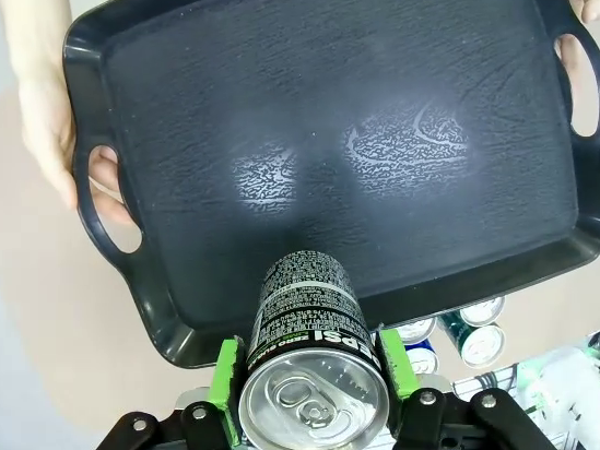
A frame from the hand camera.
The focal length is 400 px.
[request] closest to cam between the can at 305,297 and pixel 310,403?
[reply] pixel 310,403
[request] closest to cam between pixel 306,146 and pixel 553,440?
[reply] pixel 306,146
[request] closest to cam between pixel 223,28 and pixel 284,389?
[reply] pixel 284,389
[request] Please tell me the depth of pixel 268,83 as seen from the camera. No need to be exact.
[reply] approx. 27 centimeters
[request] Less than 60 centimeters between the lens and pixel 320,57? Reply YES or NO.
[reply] YES
